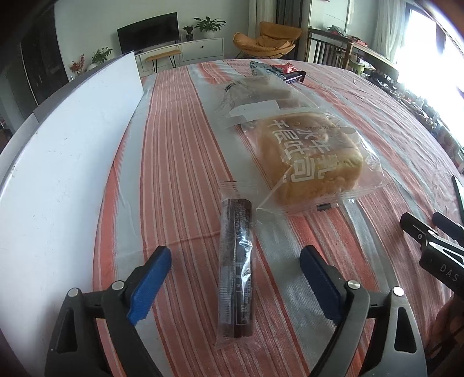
Input: Left or right: which way does the dark snack stick at (236, 270) travel to reach the bagged bread loaf at (310, 156) in this shot?
Output: right
Input: Is the dark snack stick at (236, 270) narrow enough for the jaws at an opening of 3 centimetres? Reply YES or NO.
Output: YES
Input: Direction in the image for moving the dark snack stick at (236, 270) to the bagged bread loaf at (310, 156)? Answer up or down.
Output: up
